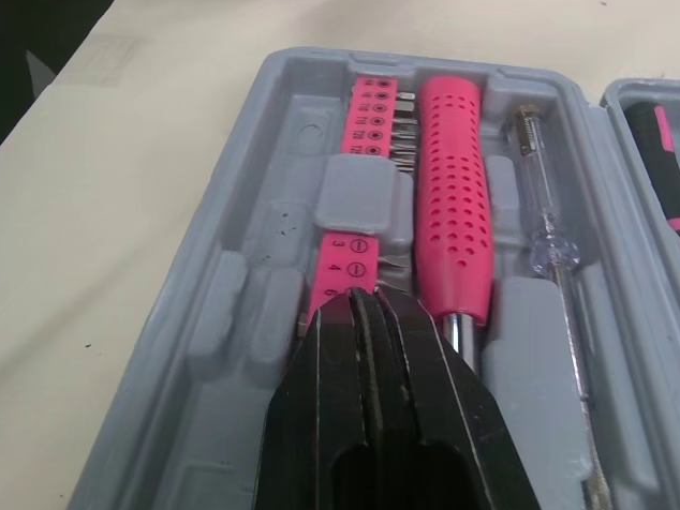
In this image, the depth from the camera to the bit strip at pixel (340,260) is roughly 4.3 inches.
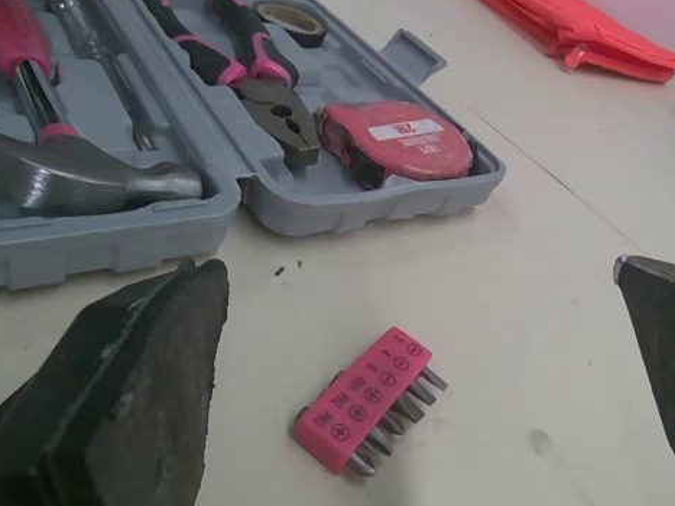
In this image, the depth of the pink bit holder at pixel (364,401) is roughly 6.0 inches.
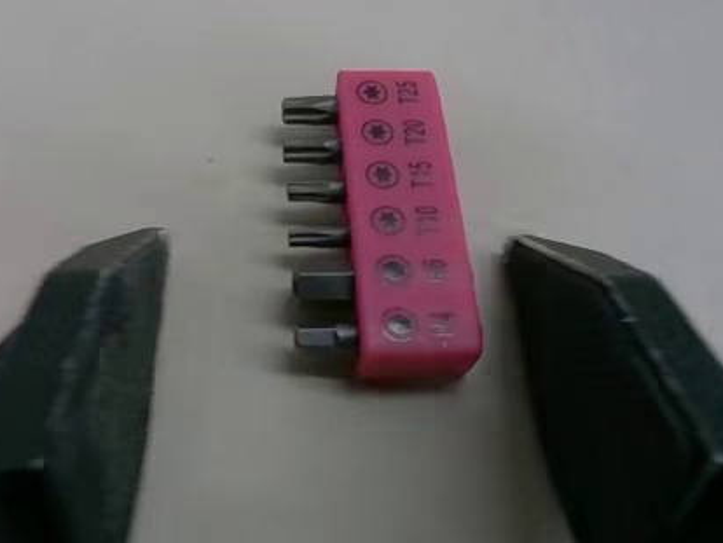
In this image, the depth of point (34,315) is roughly 2.6 inches.
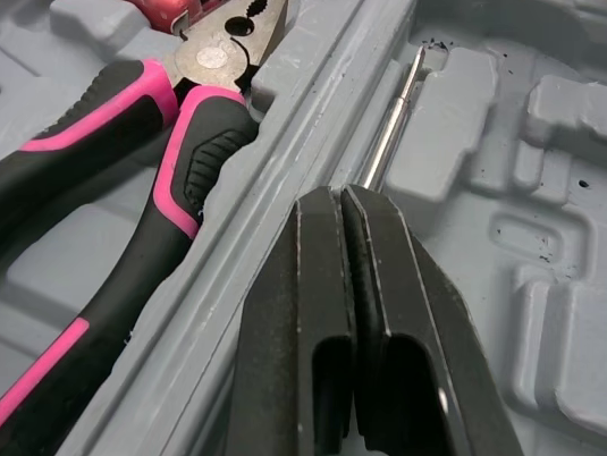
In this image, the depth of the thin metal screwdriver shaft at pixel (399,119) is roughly 4.8 inches.
